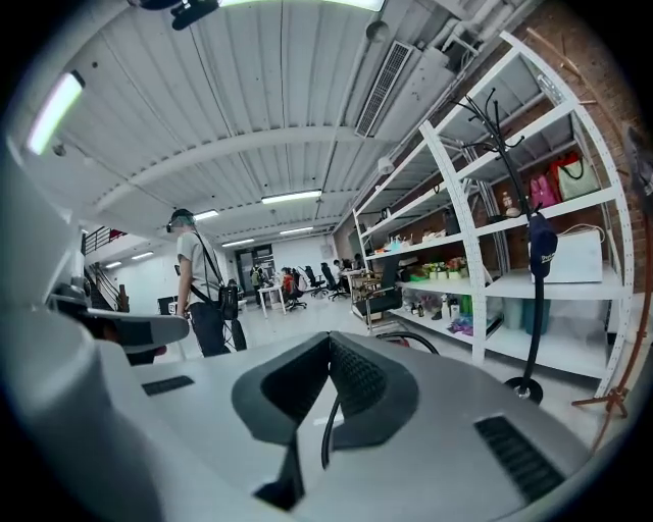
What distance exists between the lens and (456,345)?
1099mm

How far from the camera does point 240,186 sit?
2803mm

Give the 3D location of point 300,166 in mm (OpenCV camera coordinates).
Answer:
(-506, -1694, 2726)

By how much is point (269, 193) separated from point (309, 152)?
1494mm

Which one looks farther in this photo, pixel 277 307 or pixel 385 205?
pixel 277 307

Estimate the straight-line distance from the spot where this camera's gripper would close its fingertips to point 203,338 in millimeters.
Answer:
1225

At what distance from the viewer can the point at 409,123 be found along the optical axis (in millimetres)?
1549

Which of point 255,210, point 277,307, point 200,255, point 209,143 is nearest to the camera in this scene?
point 200,255

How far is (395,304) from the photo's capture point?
1.633 m

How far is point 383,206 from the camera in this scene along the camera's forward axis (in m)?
2.678

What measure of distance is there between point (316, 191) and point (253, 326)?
10.809ft

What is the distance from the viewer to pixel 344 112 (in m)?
1.669

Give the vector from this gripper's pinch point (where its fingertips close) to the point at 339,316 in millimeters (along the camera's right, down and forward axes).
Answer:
(261, 1211, 2865)

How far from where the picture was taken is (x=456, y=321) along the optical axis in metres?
1.131

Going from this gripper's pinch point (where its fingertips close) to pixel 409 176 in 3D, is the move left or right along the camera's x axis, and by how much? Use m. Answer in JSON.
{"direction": "right", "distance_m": 1.048}

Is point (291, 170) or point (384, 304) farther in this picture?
point (291, 170)

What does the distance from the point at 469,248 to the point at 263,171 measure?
10.500 feet

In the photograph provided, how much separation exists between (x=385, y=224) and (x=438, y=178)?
951 millimetres

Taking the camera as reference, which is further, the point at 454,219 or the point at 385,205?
the point at 385,205

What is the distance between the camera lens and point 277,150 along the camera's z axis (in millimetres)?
2155

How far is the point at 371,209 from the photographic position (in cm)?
274.0

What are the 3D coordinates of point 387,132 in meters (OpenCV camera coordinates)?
(0.833, -1.682, 1.710)

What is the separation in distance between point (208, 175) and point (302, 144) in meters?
1.764

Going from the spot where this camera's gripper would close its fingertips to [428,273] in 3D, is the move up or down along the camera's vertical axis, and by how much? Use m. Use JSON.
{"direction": "down", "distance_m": 0.188}

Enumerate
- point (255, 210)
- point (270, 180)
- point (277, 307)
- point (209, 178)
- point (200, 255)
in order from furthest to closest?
point (277, 307), point (255, 210), point (270, 180), point (209, 178), point (200, 255)

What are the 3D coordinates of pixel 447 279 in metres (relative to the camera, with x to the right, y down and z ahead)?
(1.274, 0.273, 1.371)

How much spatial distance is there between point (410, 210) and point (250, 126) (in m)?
2.287
